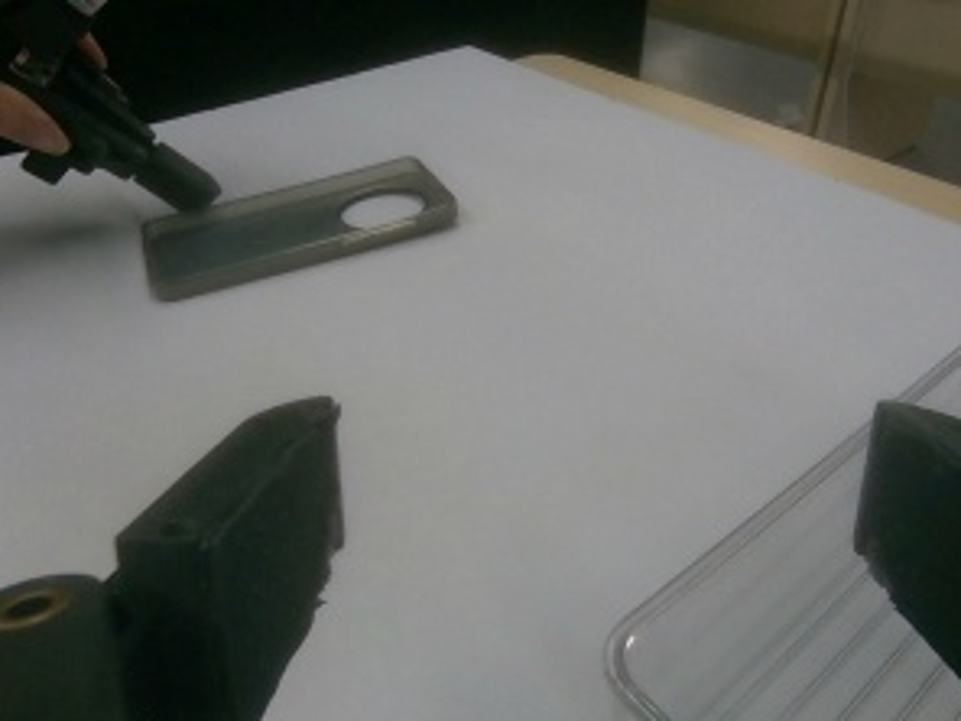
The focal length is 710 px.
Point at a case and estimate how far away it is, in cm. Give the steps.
Pixel: (287, 228)
Opposite edges: (147, 264), (450, 189)
Apparent size = sqrt((450 - 147)^2 + (264 - 189)^2) = 312 px
Real size: about 16.8 cm
Depth = focal length * real size / apparent size = 710 * 16.8 / 312 = 38.2 cm
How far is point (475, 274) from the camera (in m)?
0.361
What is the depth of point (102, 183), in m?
0.442
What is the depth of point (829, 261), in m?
0.368
